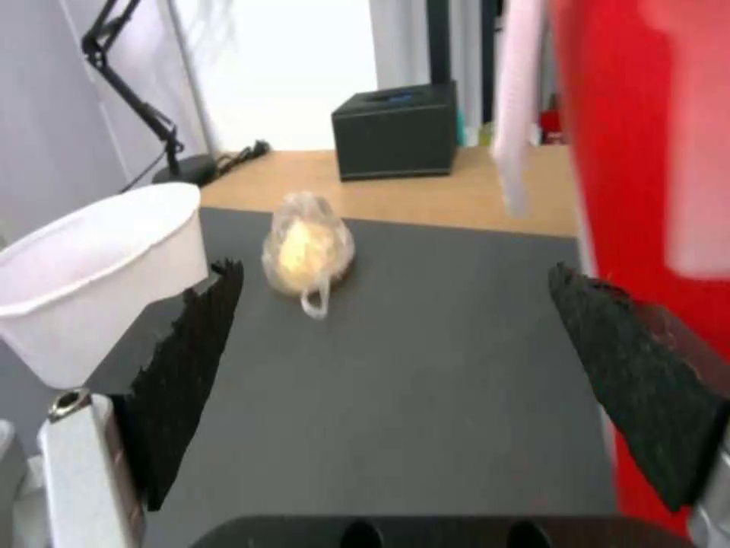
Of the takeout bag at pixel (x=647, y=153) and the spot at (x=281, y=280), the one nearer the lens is the takeout bag at pixel (x=647, y=153).
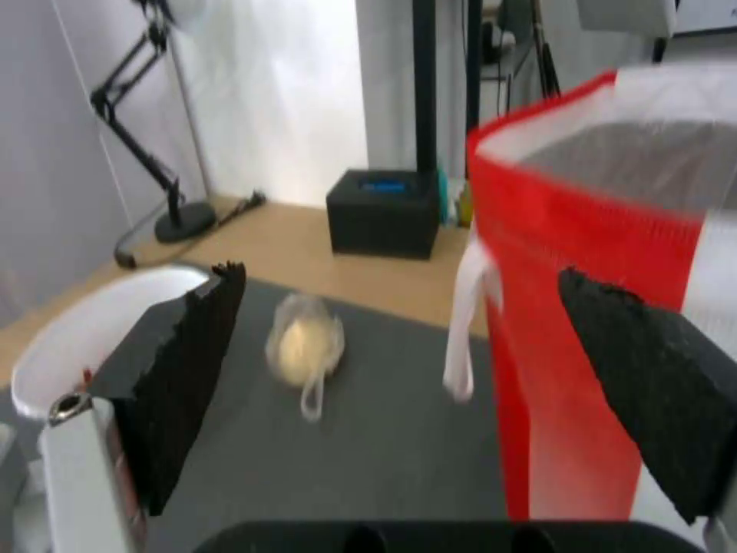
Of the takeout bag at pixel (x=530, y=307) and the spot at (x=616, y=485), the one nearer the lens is the spot at (x=616, y=485).
